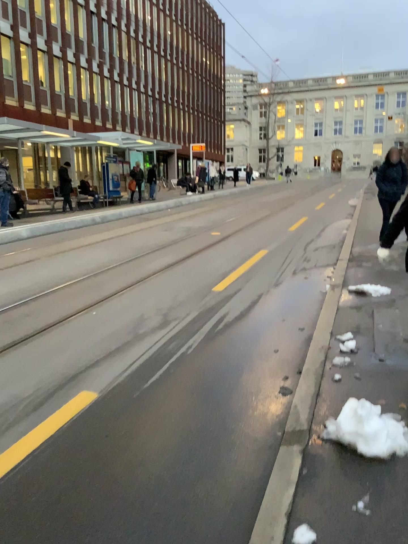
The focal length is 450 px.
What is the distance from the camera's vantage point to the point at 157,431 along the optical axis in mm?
2729

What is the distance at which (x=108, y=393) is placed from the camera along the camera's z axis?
3.24 m

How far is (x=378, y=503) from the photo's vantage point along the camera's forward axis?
1950mm

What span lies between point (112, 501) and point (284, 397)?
1.34 meters

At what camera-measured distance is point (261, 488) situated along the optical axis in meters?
2.19

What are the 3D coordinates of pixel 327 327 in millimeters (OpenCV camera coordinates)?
(1153, 569, 4203)

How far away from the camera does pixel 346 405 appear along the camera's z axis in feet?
8.23

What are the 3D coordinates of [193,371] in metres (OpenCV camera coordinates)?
(-0.08, 0.83, 3.54)

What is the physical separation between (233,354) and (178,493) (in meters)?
1.71

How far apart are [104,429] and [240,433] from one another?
2.72ft

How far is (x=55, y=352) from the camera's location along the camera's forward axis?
4.03 m

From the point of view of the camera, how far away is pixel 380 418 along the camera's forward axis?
2400 mm

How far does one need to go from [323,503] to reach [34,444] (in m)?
1.64

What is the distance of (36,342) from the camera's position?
4.33 m

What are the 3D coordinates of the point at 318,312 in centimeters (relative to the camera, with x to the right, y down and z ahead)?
(122, 49, 478)

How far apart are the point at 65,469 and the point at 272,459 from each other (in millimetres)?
1095

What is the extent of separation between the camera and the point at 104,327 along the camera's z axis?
4.74 metres
